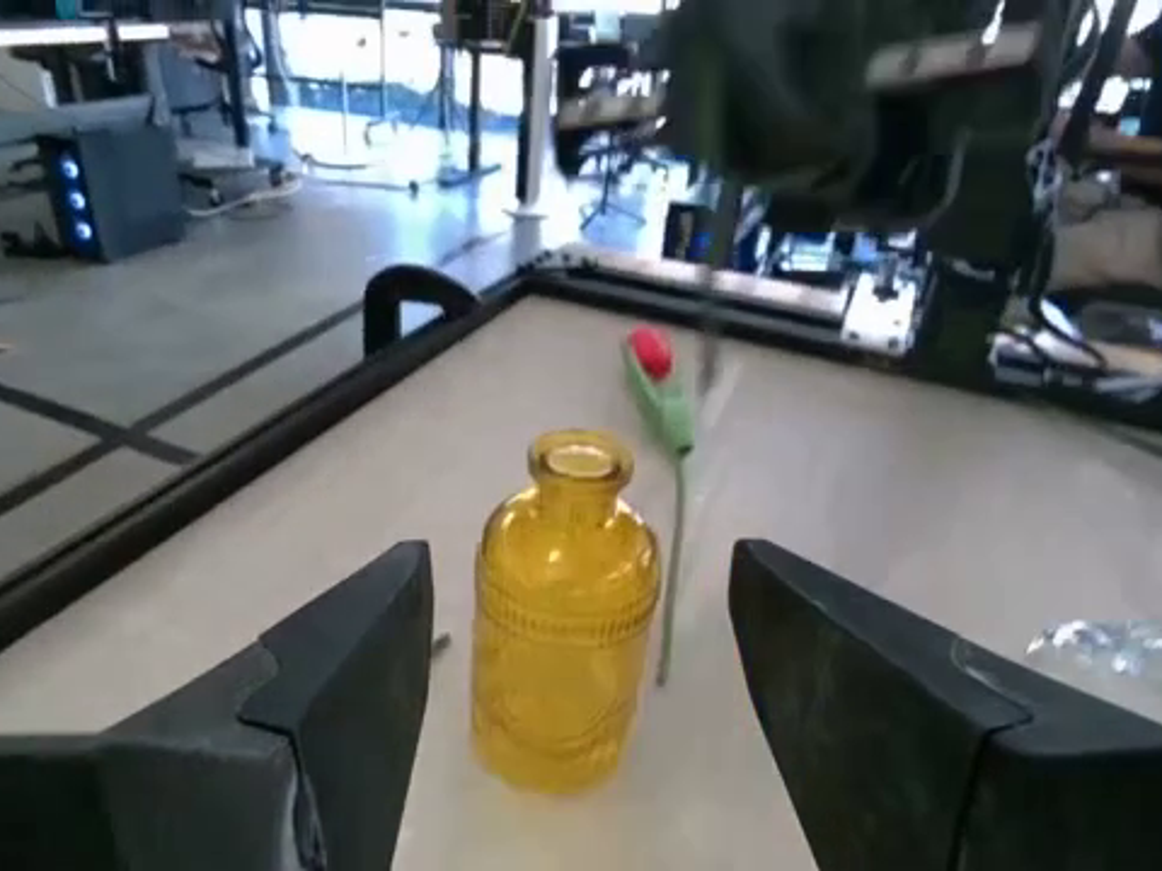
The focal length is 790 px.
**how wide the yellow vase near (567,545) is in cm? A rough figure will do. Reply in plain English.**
Somewhere near 6 cm.

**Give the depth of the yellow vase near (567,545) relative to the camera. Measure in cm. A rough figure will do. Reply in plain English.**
The camera is 25 cm from the yellow vase near (567,545).

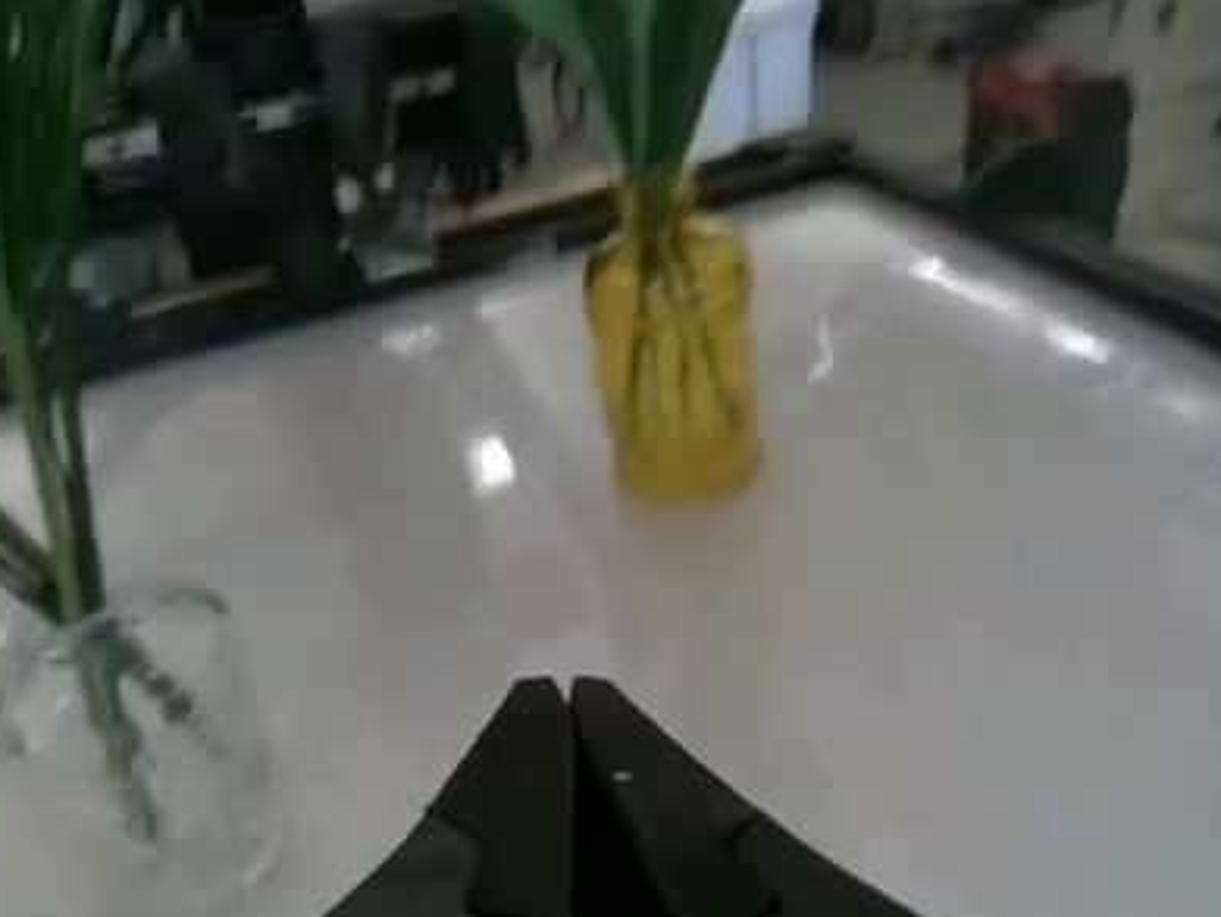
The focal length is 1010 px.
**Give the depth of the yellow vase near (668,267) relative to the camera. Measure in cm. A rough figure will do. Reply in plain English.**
The camera is 38 cm from the yellow vase near (668,267).

